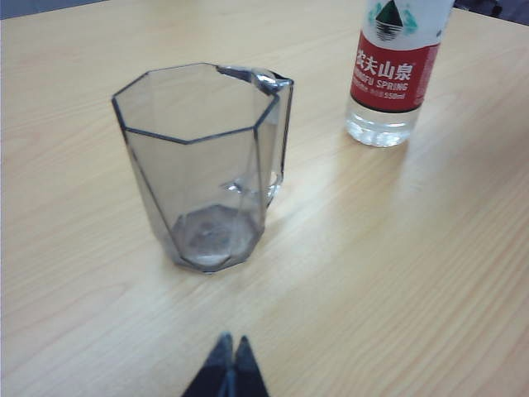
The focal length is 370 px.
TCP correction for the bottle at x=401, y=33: Right: 10.2 centimetres, then up: 5.2 centimetres.
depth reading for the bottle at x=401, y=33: 27.7 centimetres.
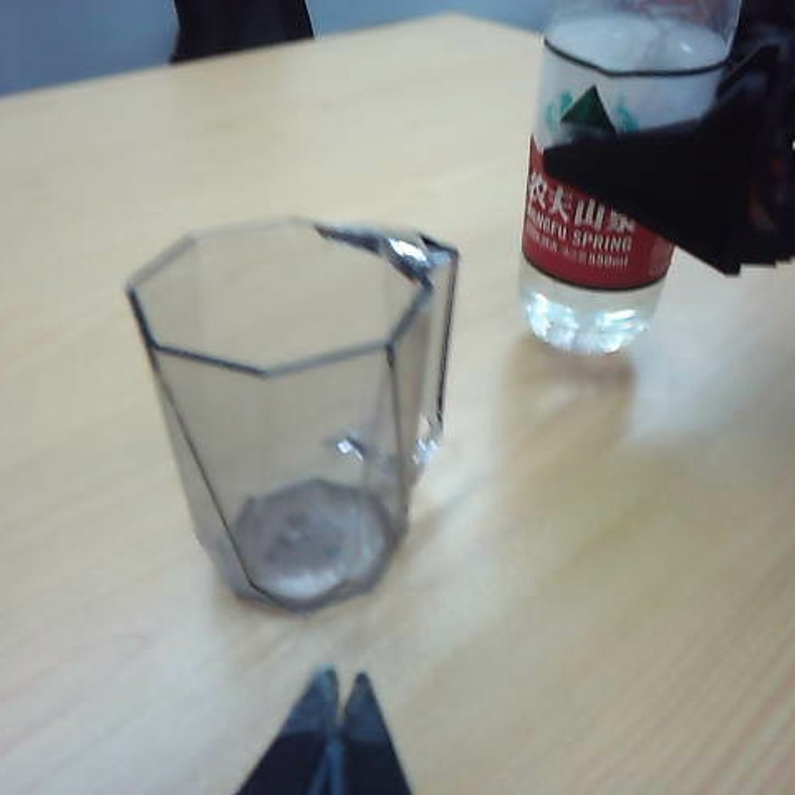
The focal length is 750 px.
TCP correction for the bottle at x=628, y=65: Right: 8.2 centimetres, then up: 5.3 centimetres.
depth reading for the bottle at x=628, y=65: 26.6 centimetres.
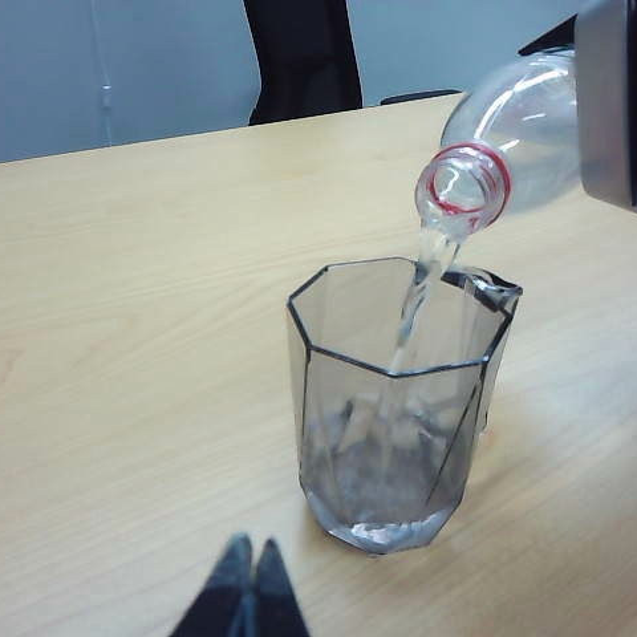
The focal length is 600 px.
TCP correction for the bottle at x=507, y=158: Right: 8.1 centimetres, then up: 2.2 centimetres.
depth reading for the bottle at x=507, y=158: 22.8 centimetres.
